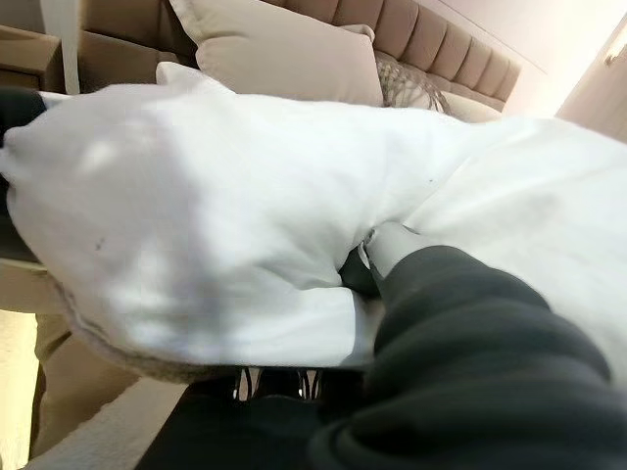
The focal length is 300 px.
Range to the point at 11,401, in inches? About 19.0 in
